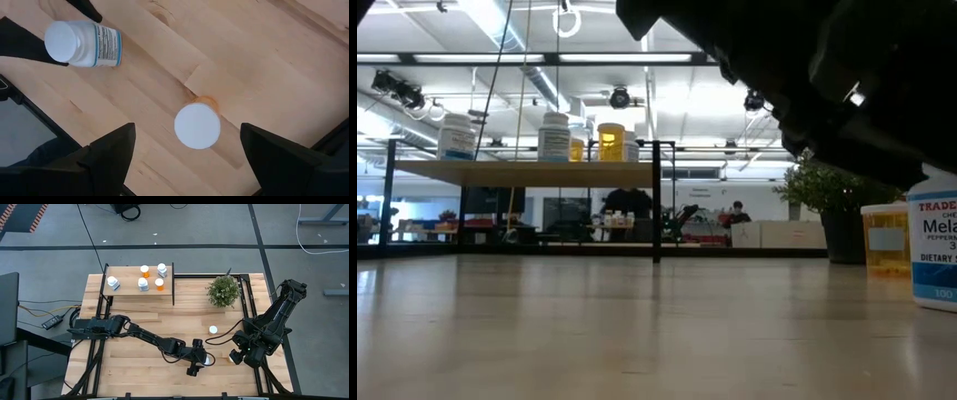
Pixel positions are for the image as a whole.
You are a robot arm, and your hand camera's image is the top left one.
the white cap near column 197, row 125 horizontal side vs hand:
Right
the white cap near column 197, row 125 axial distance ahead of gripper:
5.3 cm
